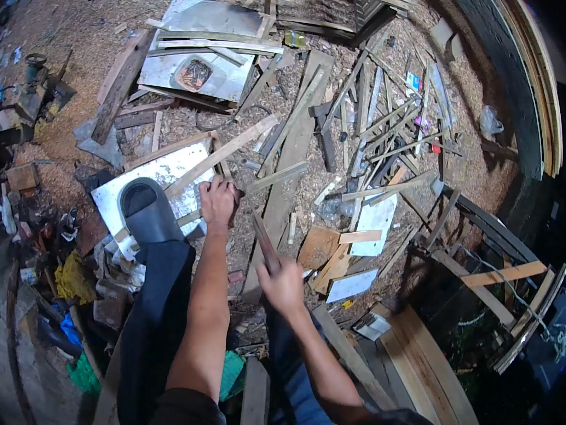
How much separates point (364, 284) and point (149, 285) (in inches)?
45.76

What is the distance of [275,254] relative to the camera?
37.5cm

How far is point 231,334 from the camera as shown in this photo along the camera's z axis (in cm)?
113.9

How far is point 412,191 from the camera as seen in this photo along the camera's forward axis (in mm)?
983

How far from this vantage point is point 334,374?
11.15 inches

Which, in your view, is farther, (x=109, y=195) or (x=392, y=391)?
(x=392, y=391)

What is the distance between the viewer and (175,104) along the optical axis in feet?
2.132

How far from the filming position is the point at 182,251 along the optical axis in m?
0.412

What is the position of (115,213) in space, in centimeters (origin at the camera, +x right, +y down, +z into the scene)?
(-42.7, 0.1, 43.8)

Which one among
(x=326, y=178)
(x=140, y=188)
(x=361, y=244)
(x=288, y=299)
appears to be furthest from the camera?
(x=361, y=244)

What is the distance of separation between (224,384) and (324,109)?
1.698m

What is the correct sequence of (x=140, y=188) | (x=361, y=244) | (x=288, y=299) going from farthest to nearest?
(x=361, y=244)
(x=140, y=188)
(x=288, y=299)

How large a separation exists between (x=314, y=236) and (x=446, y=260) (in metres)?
0.707

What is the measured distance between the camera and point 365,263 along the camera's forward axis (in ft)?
3.816

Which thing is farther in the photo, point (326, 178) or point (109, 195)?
point (326, 178)

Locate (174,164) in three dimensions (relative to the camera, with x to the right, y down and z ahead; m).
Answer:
(-0.247, -0.112, 0.447)

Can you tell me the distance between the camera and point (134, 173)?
428 millimetres

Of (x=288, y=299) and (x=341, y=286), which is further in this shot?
(x=341, y=286)

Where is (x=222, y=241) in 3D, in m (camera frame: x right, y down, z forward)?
(-0.123, 0.060, 0.430)

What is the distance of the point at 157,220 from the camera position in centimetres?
40.6

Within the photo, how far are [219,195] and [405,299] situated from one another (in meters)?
1.556

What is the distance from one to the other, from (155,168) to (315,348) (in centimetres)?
50.0

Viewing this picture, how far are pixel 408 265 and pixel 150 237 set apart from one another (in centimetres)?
144.8
